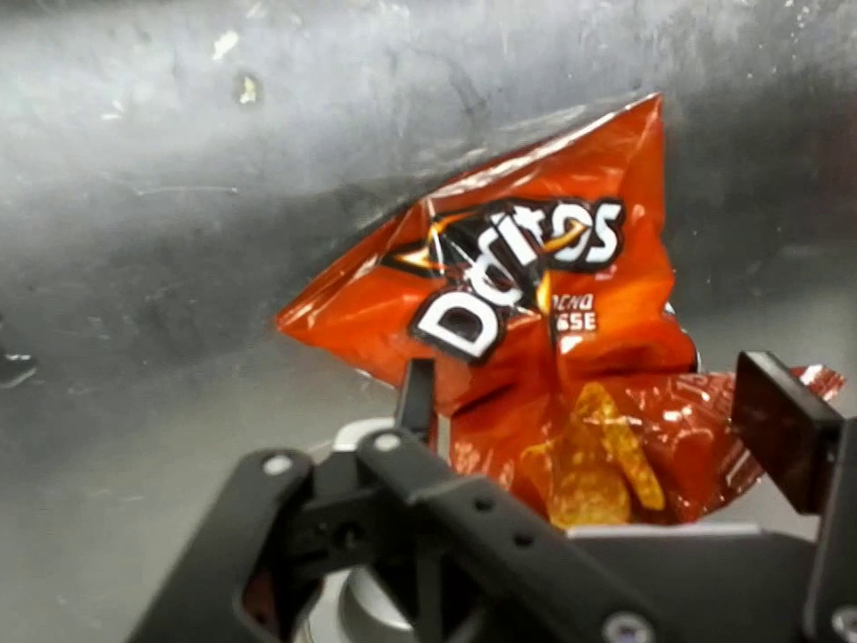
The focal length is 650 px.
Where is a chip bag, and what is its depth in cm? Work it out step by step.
Location: (510, 282)
Endpoints: (291, 303), (659, 235)
Apparent span = √((659 - 291)² + (303 - 235)²) = 374 px
Physical span ≈ 11.3 cm
Depth = focal length · physical span / apparent span = 650 · 11.3 / 374 = 19.6 cm
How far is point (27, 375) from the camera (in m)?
0.205
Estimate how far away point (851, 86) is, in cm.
21.4
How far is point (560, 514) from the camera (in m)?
0.159
